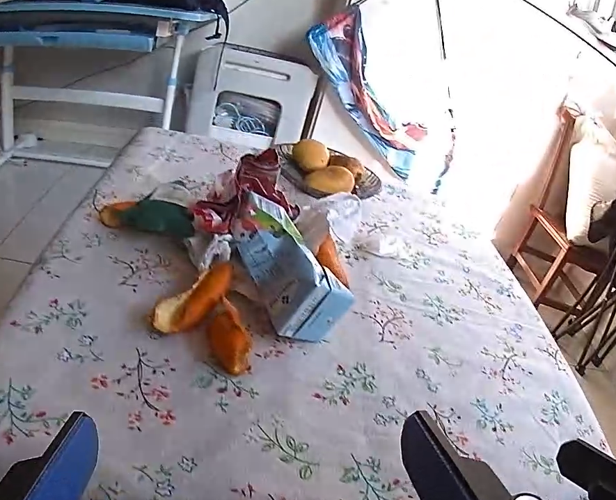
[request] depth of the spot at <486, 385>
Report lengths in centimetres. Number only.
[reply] 31.0
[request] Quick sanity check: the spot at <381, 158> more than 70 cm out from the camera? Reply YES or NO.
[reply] YES
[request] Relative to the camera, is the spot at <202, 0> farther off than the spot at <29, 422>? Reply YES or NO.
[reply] YES
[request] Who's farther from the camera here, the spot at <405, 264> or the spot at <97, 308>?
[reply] spot at <405, 264>
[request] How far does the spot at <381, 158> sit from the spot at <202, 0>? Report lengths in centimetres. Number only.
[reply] 72.0
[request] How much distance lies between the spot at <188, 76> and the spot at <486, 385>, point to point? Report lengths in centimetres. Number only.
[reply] 121.0
